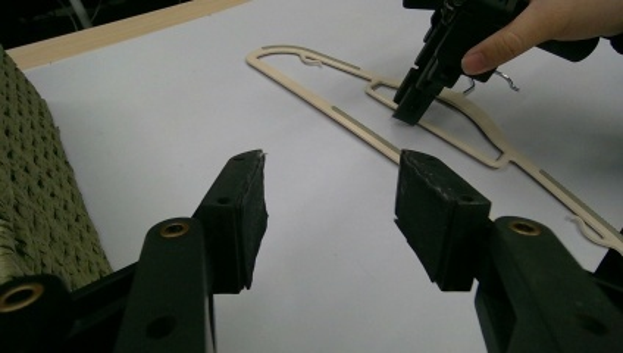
### If you measured from the camera, would pixel (156, 214) or pixel (363, 37) be closer? Answer in a sentence.
Between pixel (156, 214) and pixel (363, 37), the one closer to the camera is pixel (156, 214).

### Which is the more faraway one, pixel (587, 112) or pixel (341, 272)? Answer in a sentence.
Between pixel (587, 112) and pixel (341, 272), the greater distance from the camera belongs to pixel (587, 112).

### What's the camera's distance to pixel (257, 283) (mm)? A rough figure will do. Answer in a sentence.
The estimated depth of pixel (257, 283) from the camera is 211 mm.

### How far away from the viewer does pixel (497, 56) sit (mm)? A rough figure will do. Answer in a sentence.
In this image, the depth of pixel (497, 56) is roughly 219 mm.

### Let me know the depth of pixel (395, 44). (in mm) A rough figure will do. Answer in a sentence.
Pixel (395, 44) sits 408 mm from the camera.

### how far apart pixel (363, 37) and pixel (395, 44)
(in mm) A rough figure will do. Answer in a sentence.
Pixel (363, 37) and pixel (395, 44) are 43 mm apart.

### What's the straight distance from pixel (497, 56) over to pixel (156, 214) (mm)? A rough figure will do. Answer in a sentence.
The distance from pixel (497, 56) to pixel (156, 214) is 270 mm.

